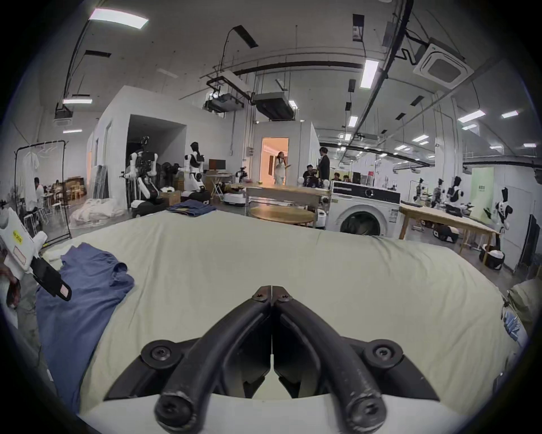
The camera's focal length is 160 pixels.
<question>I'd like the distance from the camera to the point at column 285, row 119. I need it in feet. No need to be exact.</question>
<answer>Around 18 ft.</answer>
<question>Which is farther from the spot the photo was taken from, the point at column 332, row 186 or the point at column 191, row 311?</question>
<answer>The point at column 332, row 186.</answer>
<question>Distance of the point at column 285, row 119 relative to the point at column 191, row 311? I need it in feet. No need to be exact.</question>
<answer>Around 22 ft.</answer>
